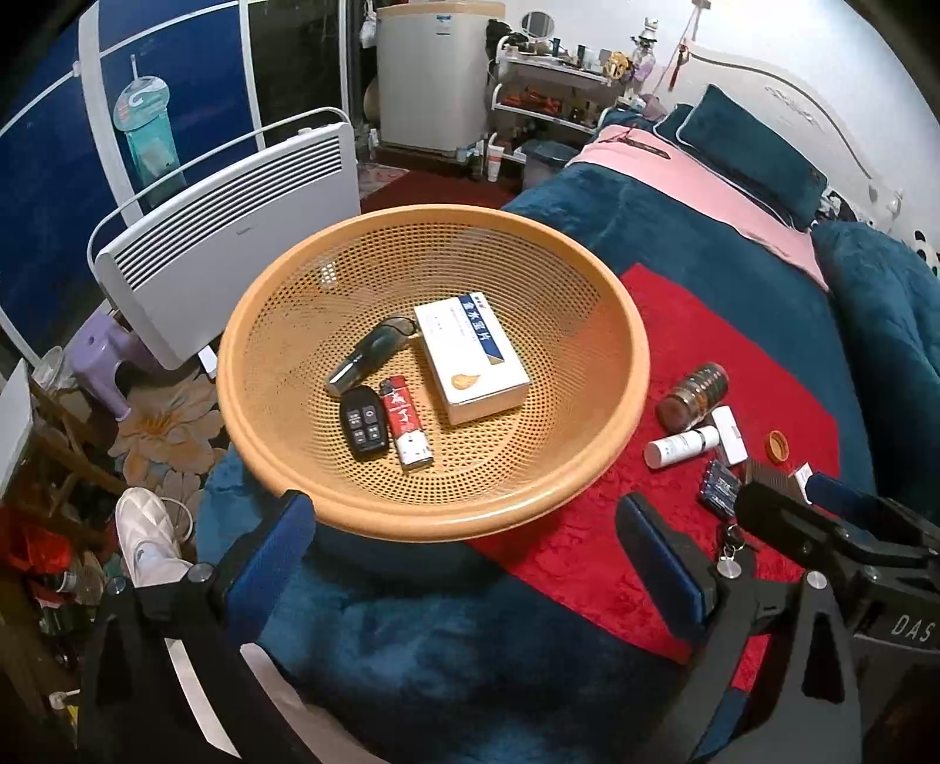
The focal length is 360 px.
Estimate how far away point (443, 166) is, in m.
1.490
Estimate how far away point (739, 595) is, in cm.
5.3
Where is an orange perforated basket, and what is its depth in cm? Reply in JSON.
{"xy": [282, 465], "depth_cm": 14.4}
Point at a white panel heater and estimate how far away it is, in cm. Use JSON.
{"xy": [235, 235], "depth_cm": 69.6}
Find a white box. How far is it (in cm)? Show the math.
Position in the image: (470, 359)
Endpoints: (431, 368), (510, 341)
Size in the image = sqrt((510 - 431)^2 + (368 - 341)^2) = 83 px
True size: about 6.5 cm
Depth = focal length * true size / size in the image = 360 * 6.5 / 83 = 28.2 cm
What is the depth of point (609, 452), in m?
0.157
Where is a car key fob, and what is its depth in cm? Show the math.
Position in the image: (365, 426)
Endpoints: (342, 428), (385, 417)
Size in the image = sqrt((385 - 342)^2 + (428 - 417)^2) = 44 px
True size: about 3.4 cm
Depth = focal length * true size / size in the image = 360 * 3.4 / 44 = 27.8 cm
